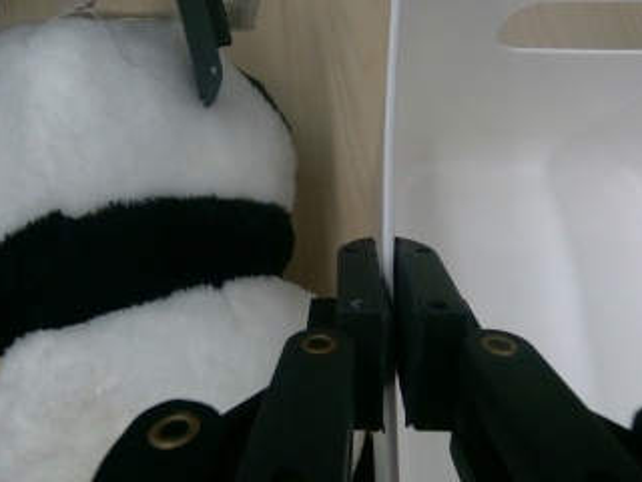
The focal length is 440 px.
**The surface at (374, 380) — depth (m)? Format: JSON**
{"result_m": 0.075}

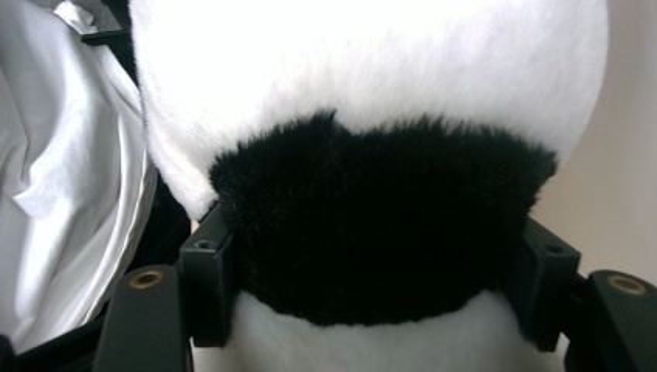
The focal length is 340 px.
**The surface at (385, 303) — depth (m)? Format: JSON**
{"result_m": 0.073}

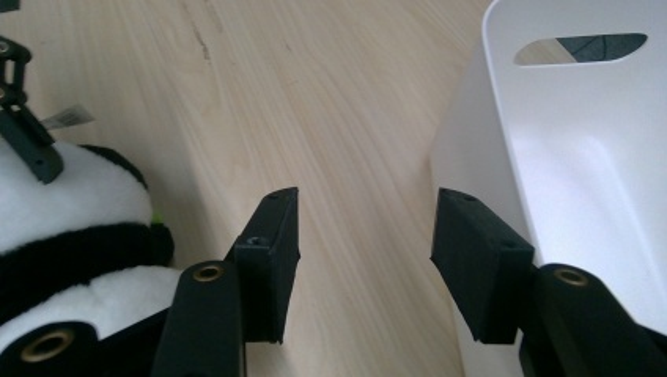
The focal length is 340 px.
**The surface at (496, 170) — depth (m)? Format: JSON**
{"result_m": 0.161}

